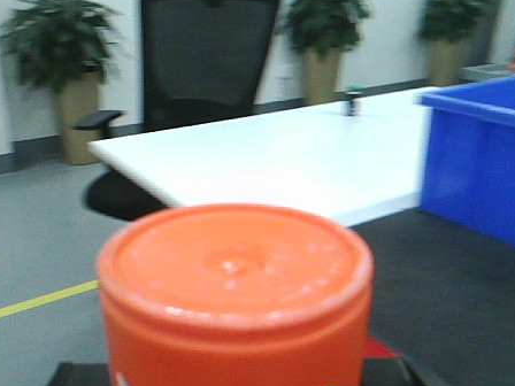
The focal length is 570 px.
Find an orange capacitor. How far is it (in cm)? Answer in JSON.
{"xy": [235, 367], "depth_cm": 7.8}
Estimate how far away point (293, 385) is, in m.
0.081
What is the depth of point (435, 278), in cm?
68.5
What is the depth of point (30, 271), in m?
2.270
